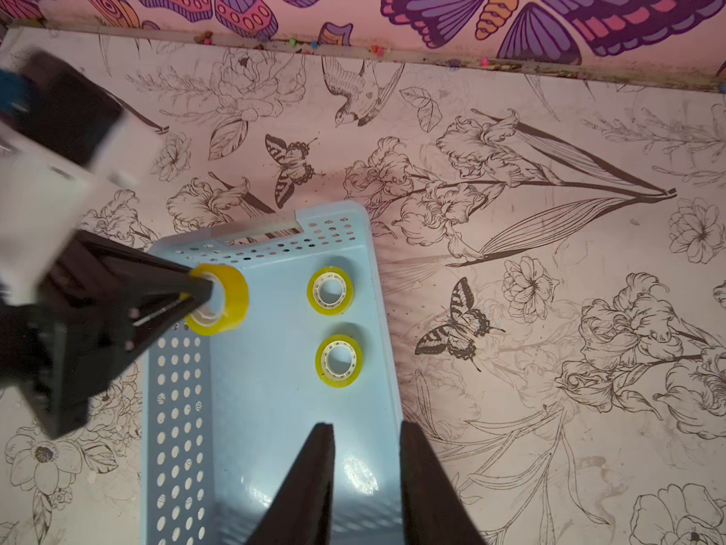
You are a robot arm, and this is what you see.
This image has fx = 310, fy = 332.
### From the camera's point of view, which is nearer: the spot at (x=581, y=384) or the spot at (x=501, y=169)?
the spot at (x=581, y=384)

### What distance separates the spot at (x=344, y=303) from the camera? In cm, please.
about 32.0 cm

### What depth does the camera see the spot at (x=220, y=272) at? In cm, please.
about 21.6 cm

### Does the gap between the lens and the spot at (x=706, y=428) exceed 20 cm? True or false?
true

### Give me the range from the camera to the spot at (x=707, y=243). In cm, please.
about 30.6 cm

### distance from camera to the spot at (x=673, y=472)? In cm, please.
about 27.3 cm

